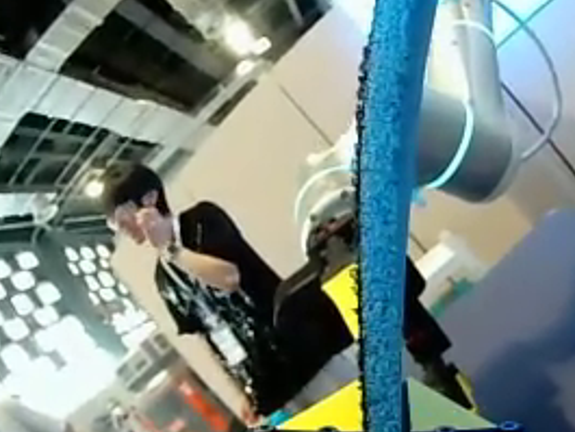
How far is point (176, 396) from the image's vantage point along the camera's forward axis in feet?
13.03

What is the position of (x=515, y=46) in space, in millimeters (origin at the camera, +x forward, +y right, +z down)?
(1932, 1082, -841)

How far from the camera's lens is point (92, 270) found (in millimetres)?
7443

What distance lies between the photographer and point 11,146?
5.53 m

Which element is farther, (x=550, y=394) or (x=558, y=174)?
(x=558, y=174)

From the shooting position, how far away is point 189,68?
22.643 ft

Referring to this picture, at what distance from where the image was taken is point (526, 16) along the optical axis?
56.68 inches

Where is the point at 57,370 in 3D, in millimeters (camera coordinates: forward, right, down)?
(6431, -3801, 2400)

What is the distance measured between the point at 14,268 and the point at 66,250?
3.397 feet

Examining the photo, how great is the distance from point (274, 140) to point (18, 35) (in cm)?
384.5

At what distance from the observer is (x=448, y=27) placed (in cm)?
48.0

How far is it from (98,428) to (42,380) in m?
1.15

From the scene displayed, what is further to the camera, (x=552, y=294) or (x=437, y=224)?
(x=437, y=224)

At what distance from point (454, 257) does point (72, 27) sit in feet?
14.90

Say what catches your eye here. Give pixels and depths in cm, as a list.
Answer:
- insole (393, 109): 5.6 cm

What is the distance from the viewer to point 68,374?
21.190 feet

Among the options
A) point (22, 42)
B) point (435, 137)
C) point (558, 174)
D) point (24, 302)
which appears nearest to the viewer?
point (435, 137)

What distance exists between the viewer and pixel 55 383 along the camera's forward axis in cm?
630.3
